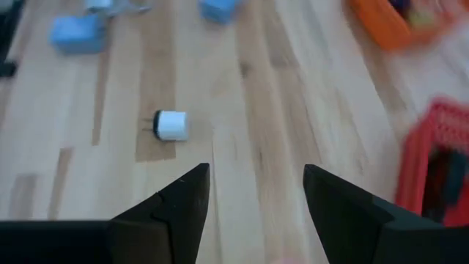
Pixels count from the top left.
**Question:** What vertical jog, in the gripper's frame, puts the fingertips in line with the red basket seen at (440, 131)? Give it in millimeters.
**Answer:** down by 35

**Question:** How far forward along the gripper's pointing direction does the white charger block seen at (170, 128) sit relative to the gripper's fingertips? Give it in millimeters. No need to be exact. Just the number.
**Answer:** 148

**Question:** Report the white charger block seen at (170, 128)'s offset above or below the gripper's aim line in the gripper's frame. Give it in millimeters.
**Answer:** down by 31

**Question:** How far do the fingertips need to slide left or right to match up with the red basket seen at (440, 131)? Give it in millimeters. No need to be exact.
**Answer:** right by 218

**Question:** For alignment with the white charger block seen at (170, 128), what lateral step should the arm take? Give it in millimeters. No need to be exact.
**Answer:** left by 81

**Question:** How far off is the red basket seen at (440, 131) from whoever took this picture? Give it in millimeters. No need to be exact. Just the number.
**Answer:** 261

